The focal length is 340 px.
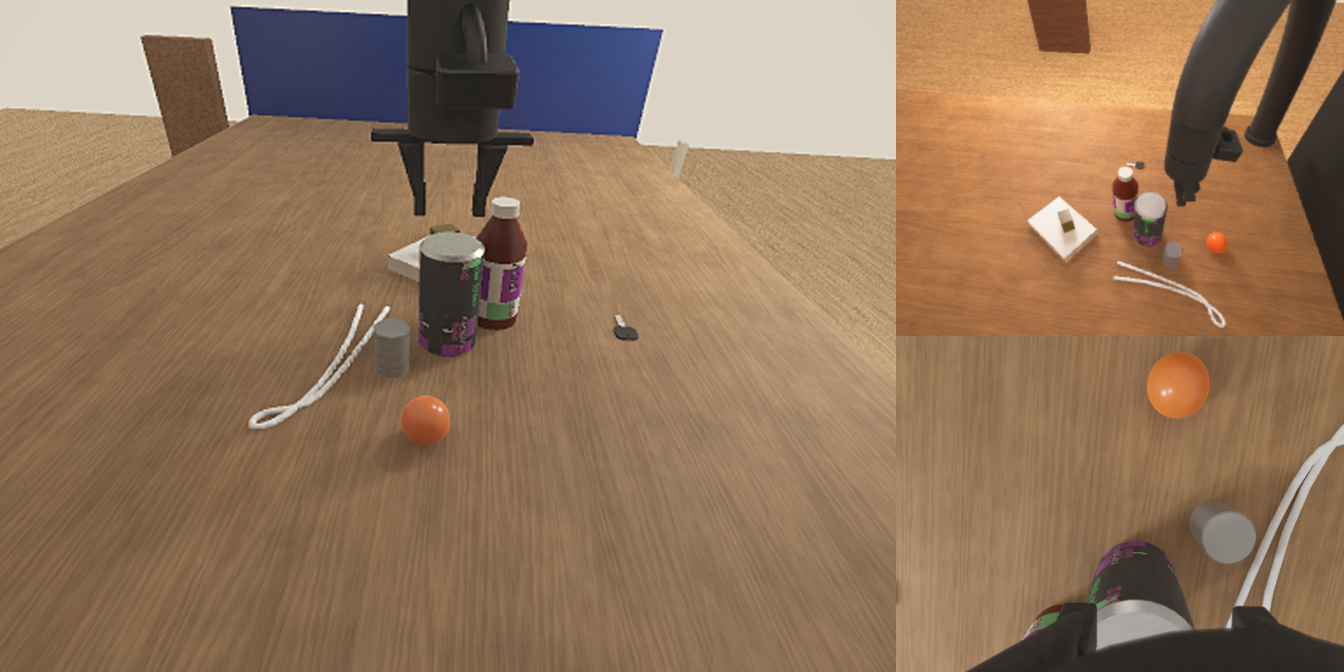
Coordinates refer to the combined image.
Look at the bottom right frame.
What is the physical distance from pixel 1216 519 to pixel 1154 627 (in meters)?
0.091

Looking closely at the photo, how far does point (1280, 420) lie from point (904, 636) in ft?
1.182

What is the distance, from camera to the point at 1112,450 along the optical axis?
0.873 ft

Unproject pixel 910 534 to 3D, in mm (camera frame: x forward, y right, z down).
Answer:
(283, -172, 26)

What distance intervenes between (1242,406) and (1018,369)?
0.172 meters

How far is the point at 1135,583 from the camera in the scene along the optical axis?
18.0 cm

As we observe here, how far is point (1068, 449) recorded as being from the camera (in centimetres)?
26.7

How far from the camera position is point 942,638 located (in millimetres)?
295

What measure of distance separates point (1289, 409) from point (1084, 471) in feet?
0.537

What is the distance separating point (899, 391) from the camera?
0.877ft

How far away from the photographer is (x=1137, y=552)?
237 mm

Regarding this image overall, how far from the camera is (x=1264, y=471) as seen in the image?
263 millimetres

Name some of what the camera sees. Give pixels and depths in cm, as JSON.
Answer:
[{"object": "ball", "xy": [1178, 385], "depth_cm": 21.6}, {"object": "cylinder", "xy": [1223, 532], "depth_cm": 21.8}]

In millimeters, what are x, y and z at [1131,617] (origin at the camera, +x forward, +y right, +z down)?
(155, 5, 52)

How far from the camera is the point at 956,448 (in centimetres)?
27.1
